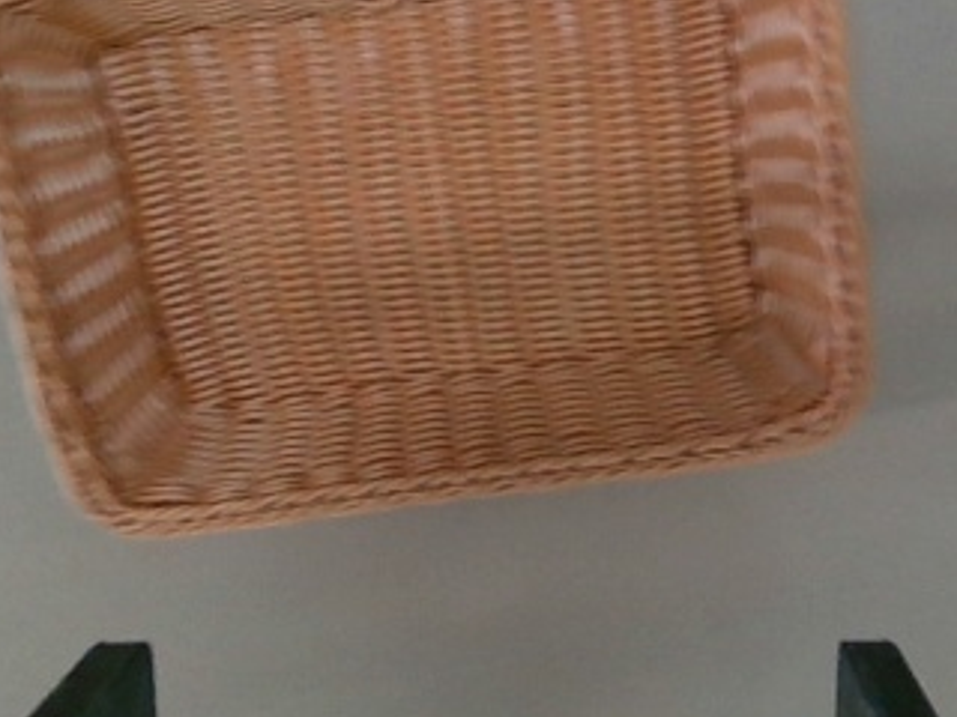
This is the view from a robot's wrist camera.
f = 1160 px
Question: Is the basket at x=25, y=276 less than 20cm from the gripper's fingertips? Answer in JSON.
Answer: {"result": false}

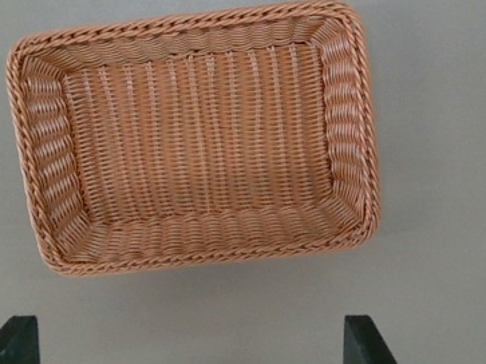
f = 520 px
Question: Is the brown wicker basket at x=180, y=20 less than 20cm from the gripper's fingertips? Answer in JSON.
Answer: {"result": false}

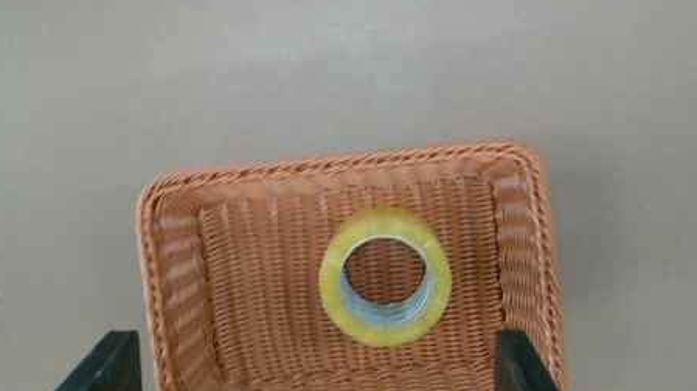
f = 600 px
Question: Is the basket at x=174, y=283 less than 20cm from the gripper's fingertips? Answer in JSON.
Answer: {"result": false}

